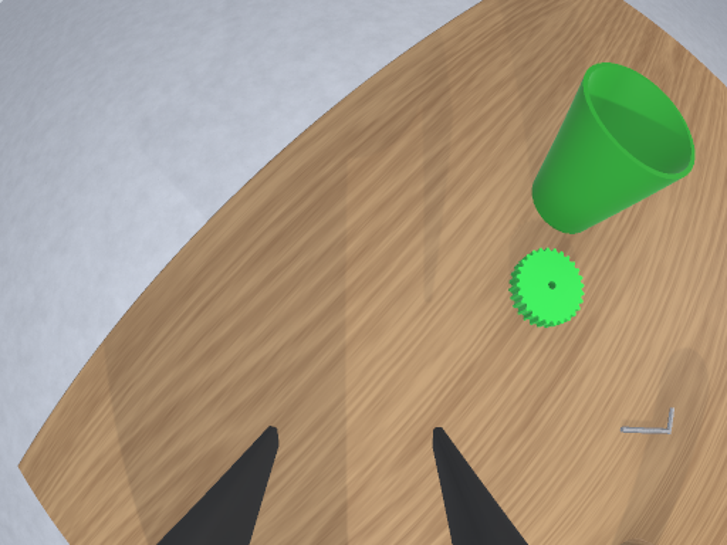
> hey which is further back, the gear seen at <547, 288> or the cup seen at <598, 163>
gear
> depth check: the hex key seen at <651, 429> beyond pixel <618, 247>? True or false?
False.
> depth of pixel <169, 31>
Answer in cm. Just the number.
114.8
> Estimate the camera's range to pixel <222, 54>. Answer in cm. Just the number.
108.5
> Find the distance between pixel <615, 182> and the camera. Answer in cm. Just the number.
15.6
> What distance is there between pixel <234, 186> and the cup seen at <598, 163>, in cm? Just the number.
91.5
